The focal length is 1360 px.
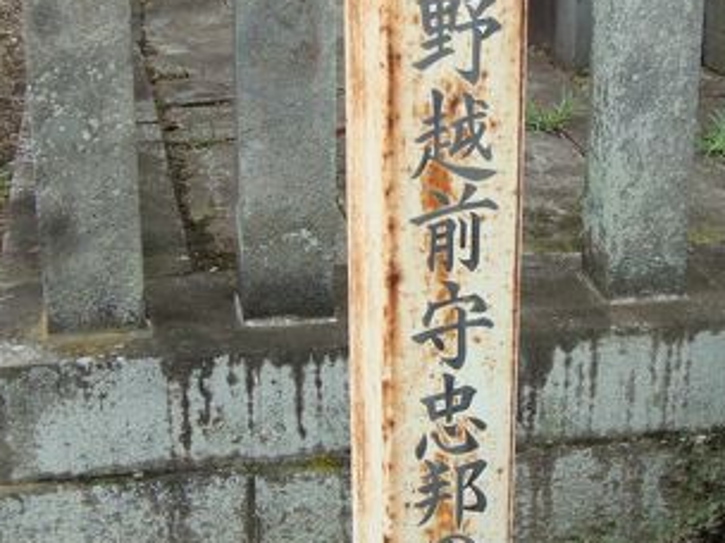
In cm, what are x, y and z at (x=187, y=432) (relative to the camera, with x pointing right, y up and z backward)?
(-34, -31, -269)

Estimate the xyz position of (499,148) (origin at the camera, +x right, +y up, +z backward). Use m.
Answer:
(0.14, 0.13, -1.38)

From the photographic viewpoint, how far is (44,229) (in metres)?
2.56

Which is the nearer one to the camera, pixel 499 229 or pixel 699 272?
pixel 499 229

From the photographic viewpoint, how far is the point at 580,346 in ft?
9.00

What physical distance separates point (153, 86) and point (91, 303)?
2.31 metres

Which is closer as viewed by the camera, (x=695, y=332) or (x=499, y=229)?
(x=499, y=229)

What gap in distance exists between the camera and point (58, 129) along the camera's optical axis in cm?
250

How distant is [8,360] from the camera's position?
2590 millimetres

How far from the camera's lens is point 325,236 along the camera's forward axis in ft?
8.69

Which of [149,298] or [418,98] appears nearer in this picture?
[418,98]

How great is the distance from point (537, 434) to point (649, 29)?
86 centimetres

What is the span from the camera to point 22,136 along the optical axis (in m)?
4.36

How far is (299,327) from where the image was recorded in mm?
2710

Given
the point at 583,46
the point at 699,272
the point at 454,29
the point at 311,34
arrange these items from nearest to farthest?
1. the point at 454,29
2. the point at 311,34
3. the point at 699,272
4. the point at 583,46

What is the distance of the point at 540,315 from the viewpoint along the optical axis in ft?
9.08

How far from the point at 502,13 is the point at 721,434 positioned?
180 centimetres

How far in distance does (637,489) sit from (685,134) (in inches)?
30.3

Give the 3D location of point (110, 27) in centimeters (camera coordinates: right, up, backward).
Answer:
(-45, 44, -244)

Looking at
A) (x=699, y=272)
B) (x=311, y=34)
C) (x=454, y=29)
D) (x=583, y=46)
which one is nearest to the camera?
(x=454, y=29)

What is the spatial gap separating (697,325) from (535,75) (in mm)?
2414

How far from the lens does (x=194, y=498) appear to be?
2744 millimetres

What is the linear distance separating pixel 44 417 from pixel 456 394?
1365 millimetres
